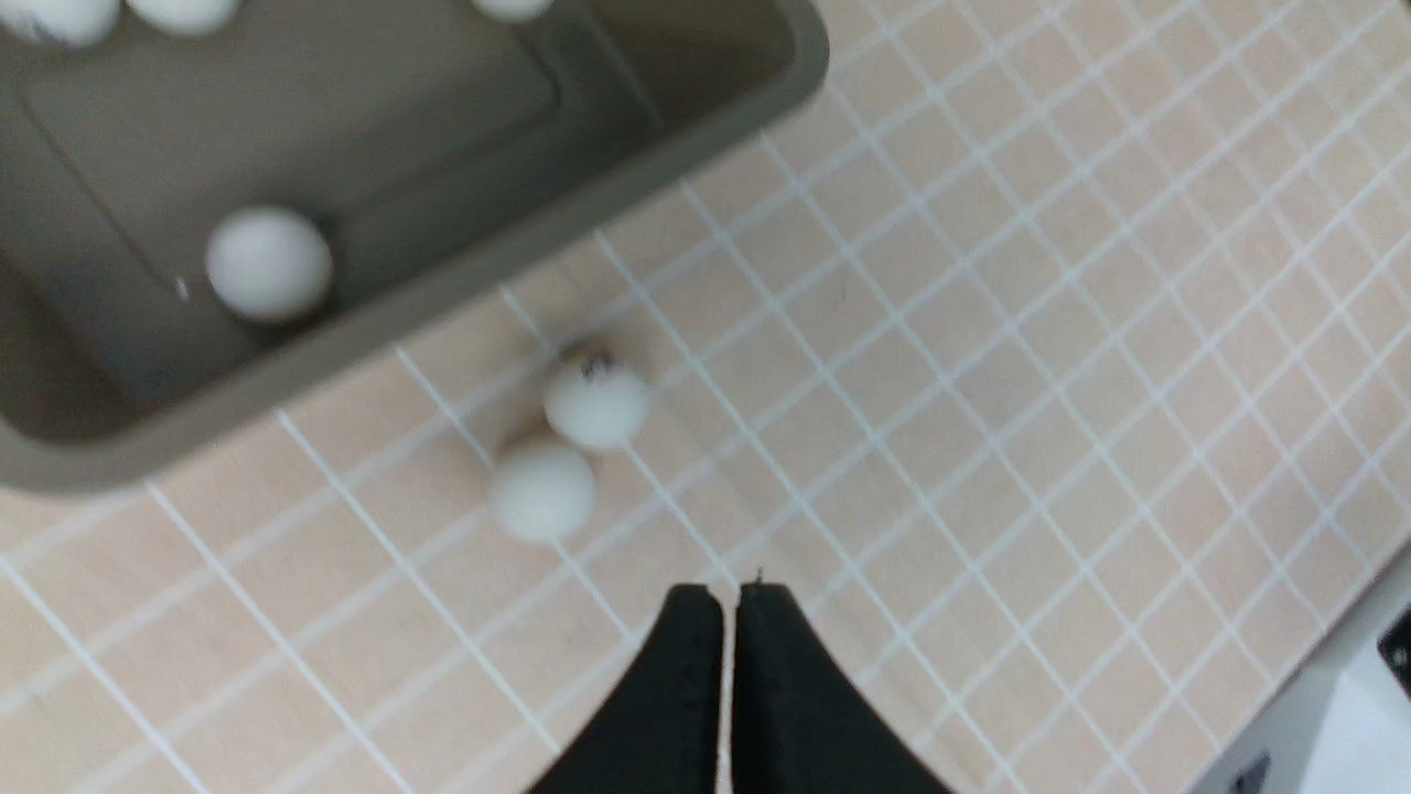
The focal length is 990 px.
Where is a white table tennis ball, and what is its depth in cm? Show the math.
Pixel: (267, 251)
Edges: (270, 206), (270, 323)
Span in the image = 323 - 206 = 117 px
Actual span ≈ 4.1 cm
Depth = focal length * actual span / span in the image = 990 * 4.1 / 117 = 34.7 cm
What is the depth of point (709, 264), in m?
0.425
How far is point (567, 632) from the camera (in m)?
0.379
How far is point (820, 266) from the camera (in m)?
0.444
